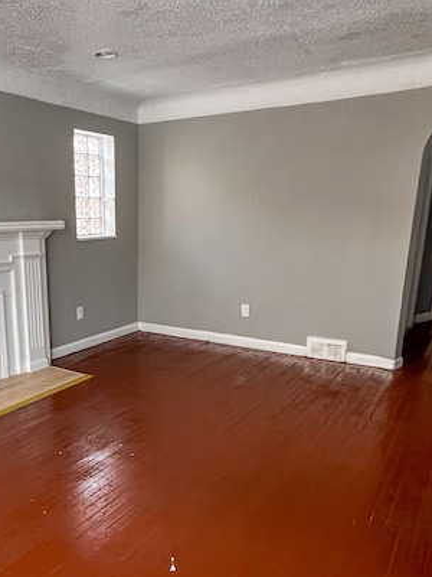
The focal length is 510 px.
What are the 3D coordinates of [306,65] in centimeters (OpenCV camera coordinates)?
(64, -169, 440)

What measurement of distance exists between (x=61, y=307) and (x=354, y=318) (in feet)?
8.78

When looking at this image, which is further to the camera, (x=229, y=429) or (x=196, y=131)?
(x=196, y=131)

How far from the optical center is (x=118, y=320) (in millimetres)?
5479

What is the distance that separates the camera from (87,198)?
16.5ft

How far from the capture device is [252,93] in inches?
198

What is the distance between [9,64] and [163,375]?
2729mm

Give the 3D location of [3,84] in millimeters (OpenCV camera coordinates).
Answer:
(-1666, -1557, 3888)

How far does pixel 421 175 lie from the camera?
4553mm

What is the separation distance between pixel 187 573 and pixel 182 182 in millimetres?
4177

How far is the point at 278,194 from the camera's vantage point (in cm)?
505

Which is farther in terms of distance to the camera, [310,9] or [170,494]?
[310,9]

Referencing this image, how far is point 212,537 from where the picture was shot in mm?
2150

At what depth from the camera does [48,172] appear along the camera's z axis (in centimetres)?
436

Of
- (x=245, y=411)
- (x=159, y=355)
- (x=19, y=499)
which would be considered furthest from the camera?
(x=159, y=355)

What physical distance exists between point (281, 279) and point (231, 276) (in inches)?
20.4

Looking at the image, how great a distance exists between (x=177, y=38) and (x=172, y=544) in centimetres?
307

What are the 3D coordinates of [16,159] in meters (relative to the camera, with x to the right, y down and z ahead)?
(-1.64, -1.03, 4.04)

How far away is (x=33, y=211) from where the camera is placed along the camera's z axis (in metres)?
4.22

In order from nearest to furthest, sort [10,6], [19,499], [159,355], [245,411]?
[19,499] → [10,6] → [245,411] → [159,355]

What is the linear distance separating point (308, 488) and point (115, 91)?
3949 millimetres

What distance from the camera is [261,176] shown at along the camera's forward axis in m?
5.10

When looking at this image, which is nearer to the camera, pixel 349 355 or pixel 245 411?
pixel 245 411
